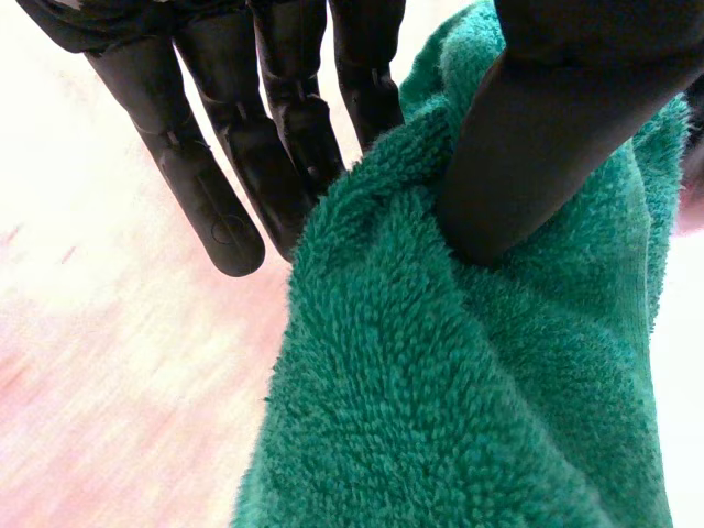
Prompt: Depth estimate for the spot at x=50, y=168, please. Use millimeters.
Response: That's 536 millimeters.

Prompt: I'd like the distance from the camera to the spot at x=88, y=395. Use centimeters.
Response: Somewhere near 48.3 centimeters.

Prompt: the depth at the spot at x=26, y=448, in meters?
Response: Around 0.449 meters.

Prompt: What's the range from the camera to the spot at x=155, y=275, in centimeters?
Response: Roughly 54.9 centimeters.

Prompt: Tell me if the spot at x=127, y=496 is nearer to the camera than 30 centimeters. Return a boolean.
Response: false

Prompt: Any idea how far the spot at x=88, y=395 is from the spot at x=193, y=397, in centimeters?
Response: Somewhere around 11.2 centimeters.

